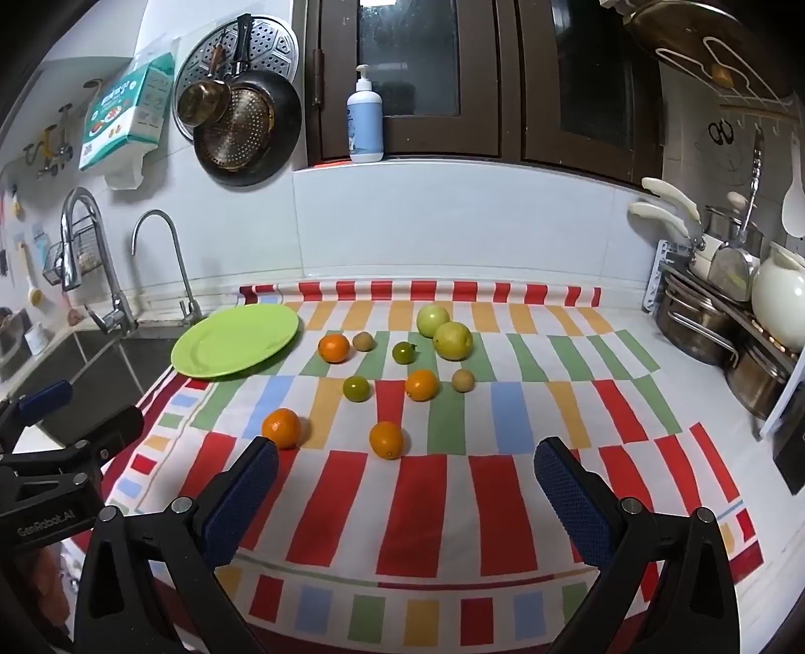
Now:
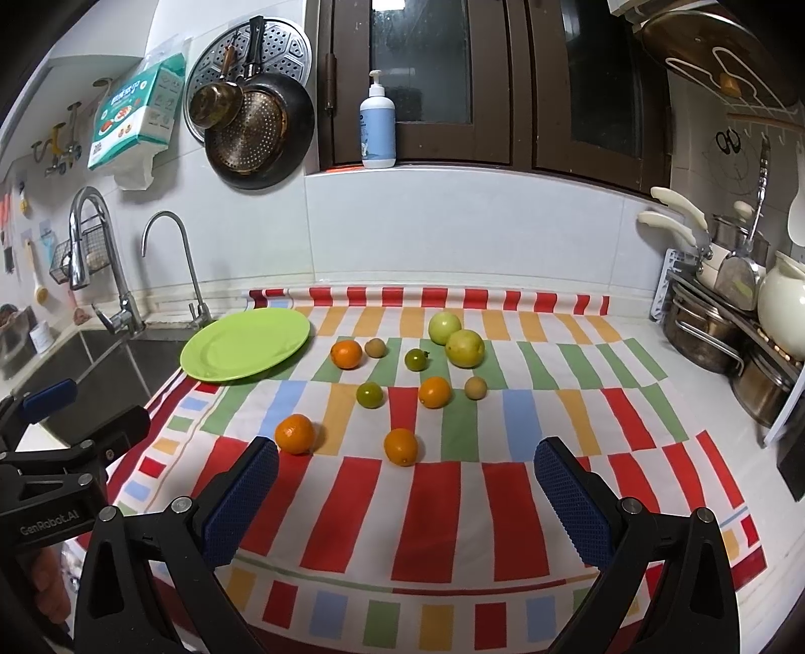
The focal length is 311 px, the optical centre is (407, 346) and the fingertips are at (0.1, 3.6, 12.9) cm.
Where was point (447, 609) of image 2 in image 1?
[432, 604]
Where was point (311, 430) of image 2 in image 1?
[297, 424]
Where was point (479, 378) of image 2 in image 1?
[467, 370]
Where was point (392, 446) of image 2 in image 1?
[377, 439]
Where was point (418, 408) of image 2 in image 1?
[405, 401]
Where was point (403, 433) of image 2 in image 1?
[388, 426]
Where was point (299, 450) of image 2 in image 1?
[285, 444]
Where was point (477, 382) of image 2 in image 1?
[464, 374]
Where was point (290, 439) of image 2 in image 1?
[276, 434]
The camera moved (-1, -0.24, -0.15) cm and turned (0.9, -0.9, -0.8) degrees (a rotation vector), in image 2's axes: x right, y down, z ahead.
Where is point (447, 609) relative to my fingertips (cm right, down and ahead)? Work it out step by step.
In image 1: (432, 604)
Lens distortion: too large to triangulate
Depth: about 15.7 cm
Right of the camera: about 2.8 cm
Down from the camera: about 18.3 cm
From the fingertips = (right, down, depth) - fingertips = (2.8, 18.3, 15.7) - (0.1, 3.6, 12.9) = (2.7, 14.7, 2.8) cm
If I closed now, would that point be between the fingertips? no
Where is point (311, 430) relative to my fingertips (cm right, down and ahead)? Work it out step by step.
In image 1: (297, 424)
Lens distortion: too large to triangulate
Depth: about 27.7 cm
Right of the camera: about -9.0 cm
Down from the camera: about 8.0 cm
From the fingertips = (right, down, depth) - fingertips = (-9.0, 8.0, 27.7) - (0.1, 3.6, 12.9) = (-9.1, 4.4, 14.8) cm
If I closed now, would that point be between the fingertips? no
